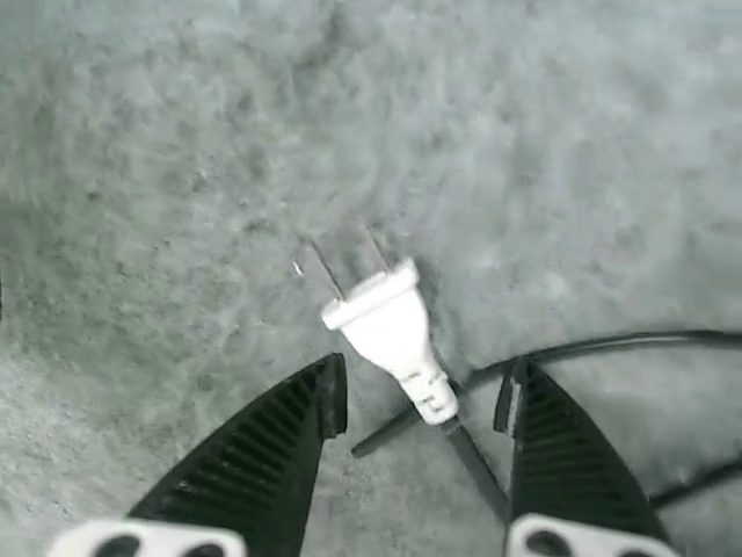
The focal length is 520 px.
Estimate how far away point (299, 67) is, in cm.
12.0
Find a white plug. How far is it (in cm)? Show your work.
Location: (383, 316)
Edges: (363, 281), (434, 424)
Size in the image = sqrt((434 - 363)^2 + (424 - 281)^2) = 160 px
Real size: about 4.3 cm
Distance = focal length * real size / size in the image = 520 * 4.3 / 160 = 14.0 cm
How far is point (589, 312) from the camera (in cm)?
12.5
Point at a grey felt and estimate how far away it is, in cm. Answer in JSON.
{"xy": [545, 150], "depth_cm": 11.4}
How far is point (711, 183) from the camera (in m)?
0.11
